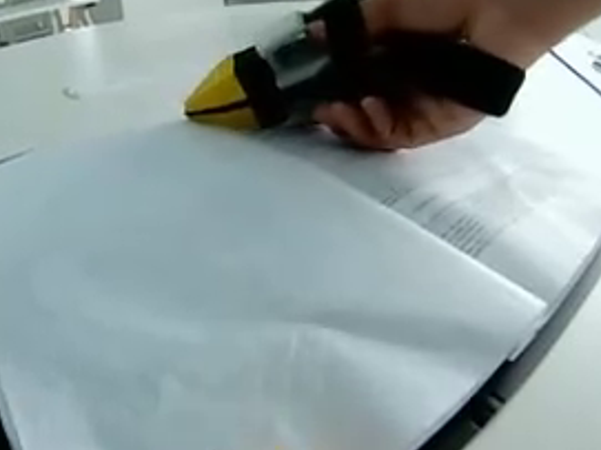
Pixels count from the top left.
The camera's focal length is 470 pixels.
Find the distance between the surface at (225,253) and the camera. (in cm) 19.6
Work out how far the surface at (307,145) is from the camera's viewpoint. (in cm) 28.7
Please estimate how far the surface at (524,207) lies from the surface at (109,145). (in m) 0.265
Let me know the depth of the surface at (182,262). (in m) 0.190
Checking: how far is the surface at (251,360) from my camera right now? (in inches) 5.9
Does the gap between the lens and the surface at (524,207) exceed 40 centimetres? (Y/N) N.
